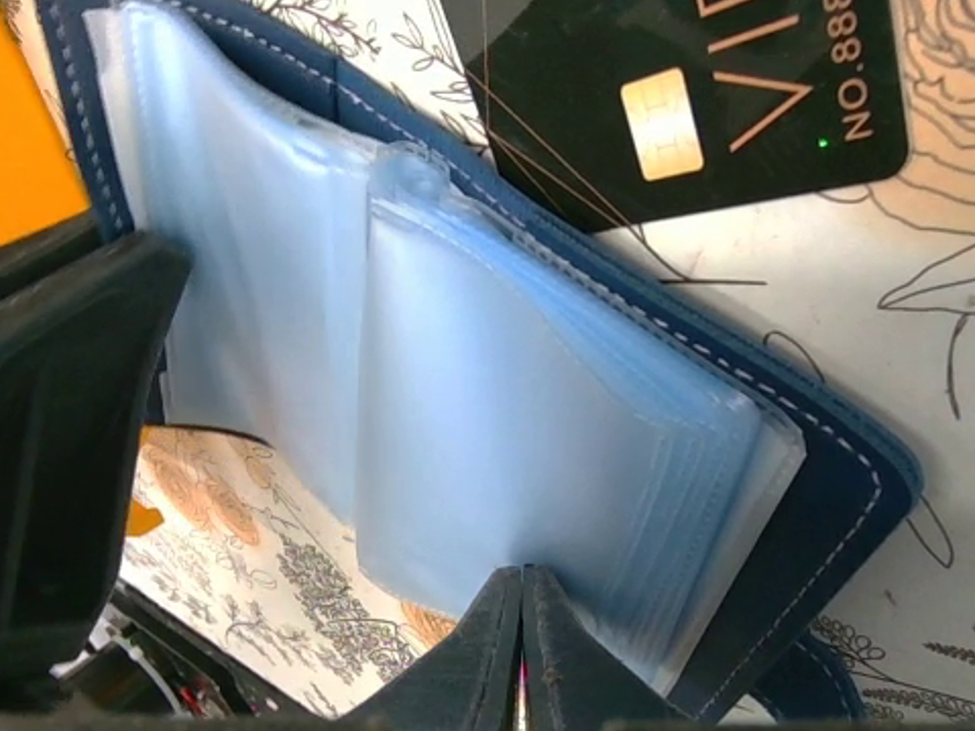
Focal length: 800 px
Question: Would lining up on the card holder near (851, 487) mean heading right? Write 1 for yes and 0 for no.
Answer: 1

